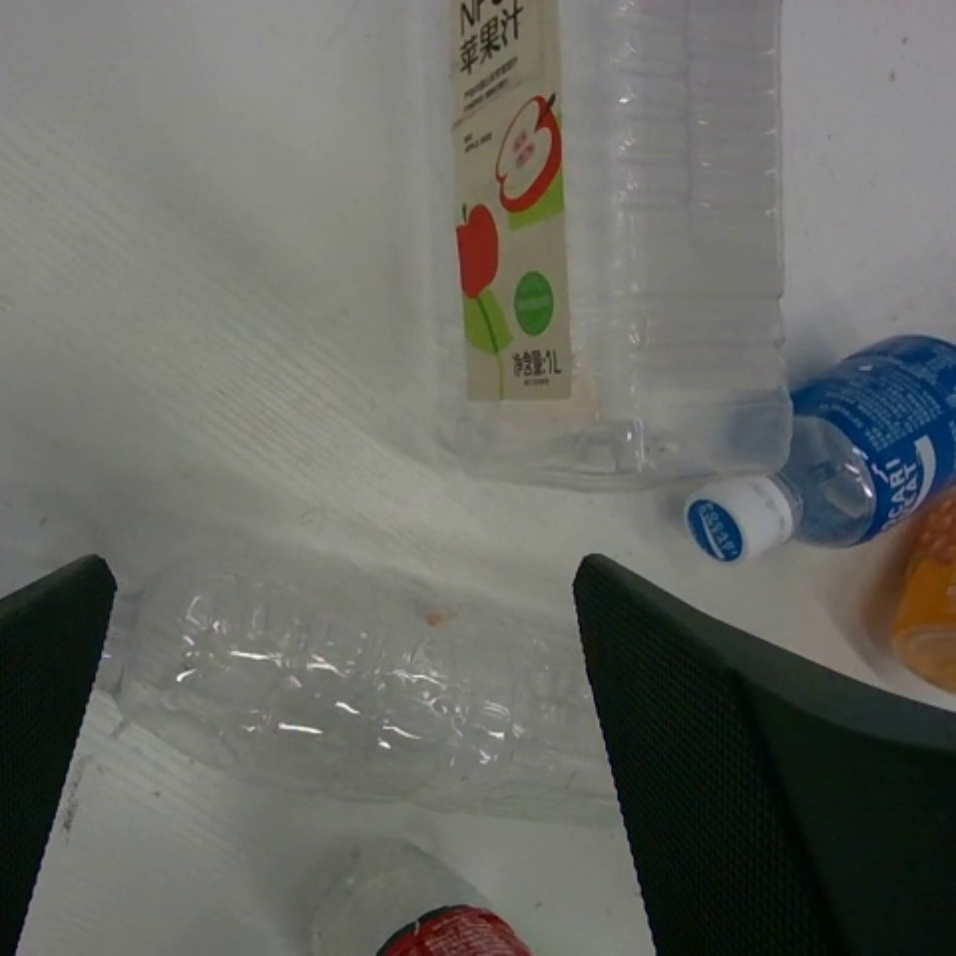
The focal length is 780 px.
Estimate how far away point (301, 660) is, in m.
0.253
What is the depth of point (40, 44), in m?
0.208
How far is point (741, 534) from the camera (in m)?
0.264
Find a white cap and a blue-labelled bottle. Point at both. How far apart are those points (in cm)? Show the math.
White cap: pixel (741, 518), depth ≈ 26.4 cm
Blue-labelled bottle: pixel (891, 427), depth ≈ 26.4 cm
Gap across the image ≈ 6.1 cm
Depth gap = 26.4 − 26.4 = 0.0 cm
Total distance = √(gap across the image² + depth gap²) = √(6.1² + 0.0²) = 6.1 cm
